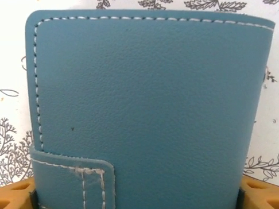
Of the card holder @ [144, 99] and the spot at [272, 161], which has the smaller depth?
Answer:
The card holder @ [144, 99]
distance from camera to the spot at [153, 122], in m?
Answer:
0.062 metres
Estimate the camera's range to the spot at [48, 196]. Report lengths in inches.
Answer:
2.9 inches
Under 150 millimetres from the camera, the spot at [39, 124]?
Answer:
Yes
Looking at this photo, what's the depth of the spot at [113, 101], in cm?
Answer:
6.2 centimetres
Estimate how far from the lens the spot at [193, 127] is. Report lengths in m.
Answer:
0.062 metres
